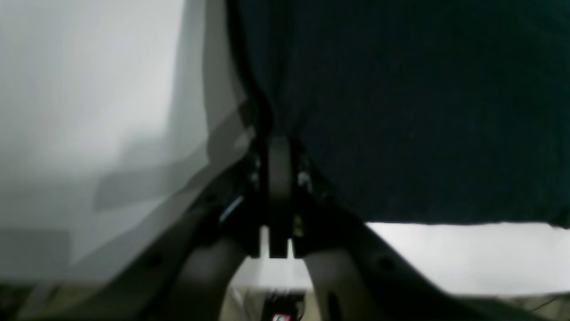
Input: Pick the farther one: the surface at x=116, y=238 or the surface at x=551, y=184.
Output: surface at x=551, y=184
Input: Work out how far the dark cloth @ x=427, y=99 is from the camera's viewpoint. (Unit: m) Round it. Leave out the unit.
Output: 0.15
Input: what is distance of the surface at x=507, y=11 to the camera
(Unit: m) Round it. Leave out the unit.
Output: 0.17
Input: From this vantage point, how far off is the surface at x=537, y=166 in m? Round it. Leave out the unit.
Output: 0.17
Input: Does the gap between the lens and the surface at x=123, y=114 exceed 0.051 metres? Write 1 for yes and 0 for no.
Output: 1
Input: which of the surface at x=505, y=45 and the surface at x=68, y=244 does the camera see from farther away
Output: surface at x=505, y=45
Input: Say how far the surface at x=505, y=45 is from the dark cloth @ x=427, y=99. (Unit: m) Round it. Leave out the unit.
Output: 0.06
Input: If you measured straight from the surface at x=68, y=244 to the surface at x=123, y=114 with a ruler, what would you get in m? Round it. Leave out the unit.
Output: 0.06
